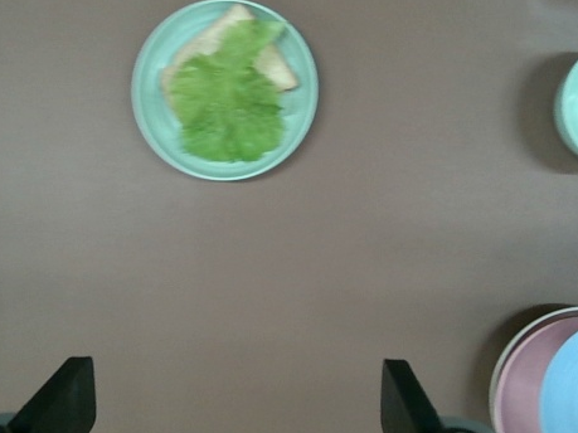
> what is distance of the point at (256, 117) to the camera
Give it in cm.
52.9
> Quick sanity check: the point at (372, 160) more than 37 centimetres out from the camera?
yes
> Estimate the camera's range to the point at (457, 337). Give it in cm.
55.9
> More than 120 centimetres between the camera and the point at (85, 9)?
no
